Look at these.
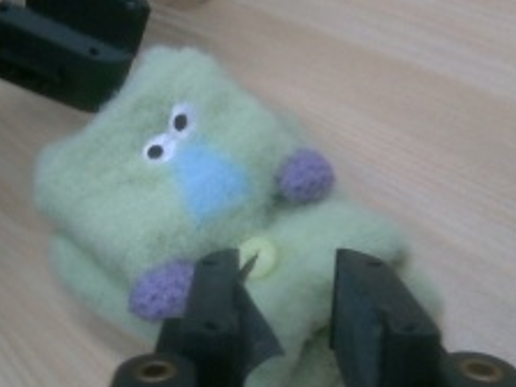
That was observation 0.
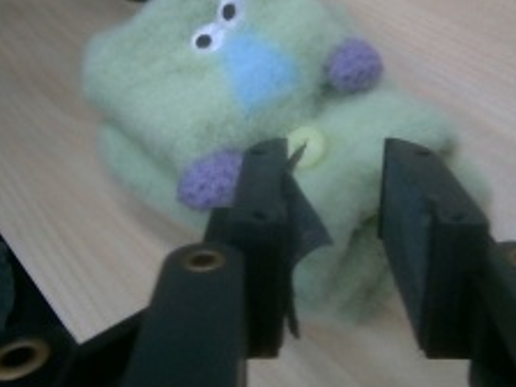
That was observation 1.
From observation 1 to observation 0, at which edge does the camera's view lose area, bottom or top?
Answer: bottom
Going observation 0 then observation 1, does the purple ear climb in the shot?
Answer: yes
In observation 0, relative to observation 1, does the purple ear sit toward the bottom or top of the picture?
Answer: bottom
